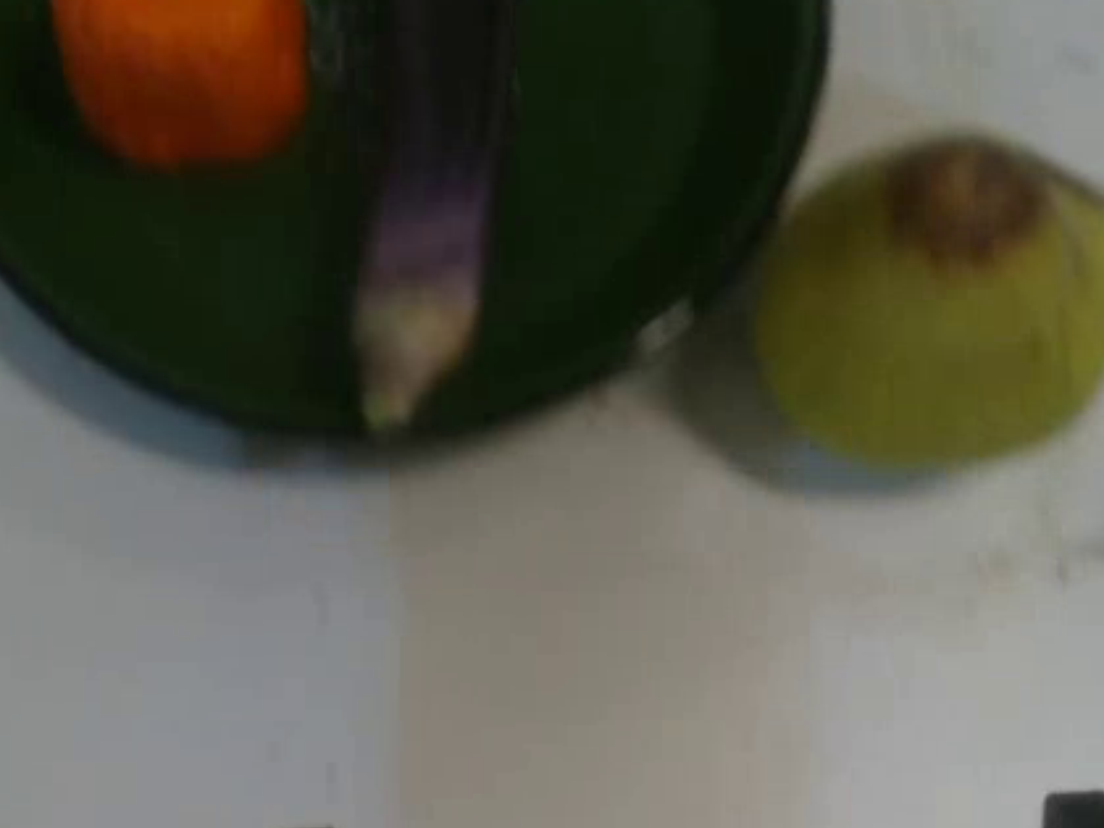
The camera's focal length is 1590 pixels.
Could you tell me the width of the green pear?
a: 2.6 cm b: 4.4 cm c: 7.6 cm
c
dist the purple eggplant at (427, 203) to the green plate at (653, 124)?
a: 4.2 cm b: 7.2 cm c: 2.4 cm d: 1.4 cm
b
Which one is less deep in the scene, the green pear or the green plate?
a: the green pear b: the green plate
a
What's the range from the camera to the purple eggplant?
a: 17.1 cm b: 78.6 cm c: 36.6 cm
c
